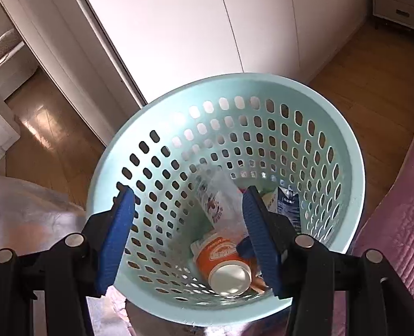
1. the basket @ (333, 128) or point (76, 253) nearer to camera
point (76, 253)
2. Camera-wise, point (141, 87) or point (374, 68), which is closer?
point (141, 87)
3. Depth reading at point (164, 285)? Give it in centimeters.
22.5
